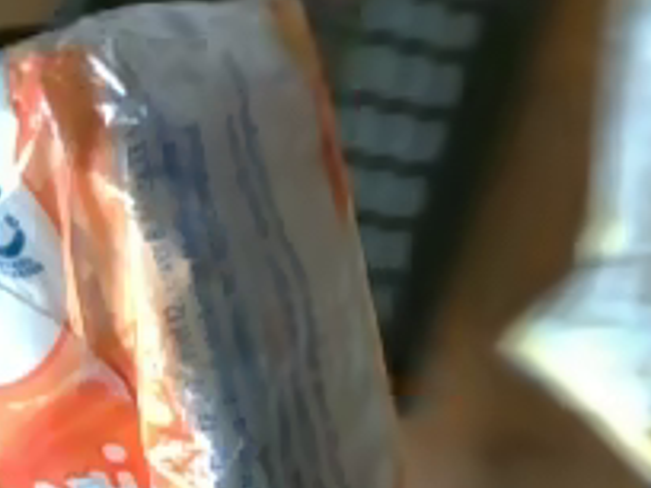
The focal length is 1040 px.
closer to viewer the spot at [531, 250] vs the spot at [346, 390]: the spot at [346, 390]
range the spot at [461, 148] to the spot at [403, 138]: 4.3 centimeters
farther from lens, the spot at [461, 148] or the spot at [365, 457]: the spot at [461, 148]
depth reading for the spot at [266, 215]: 8.3 centimeters
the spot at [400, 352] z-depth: 68.7 centimeters
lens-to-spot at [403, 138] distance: 62.9 centimeters
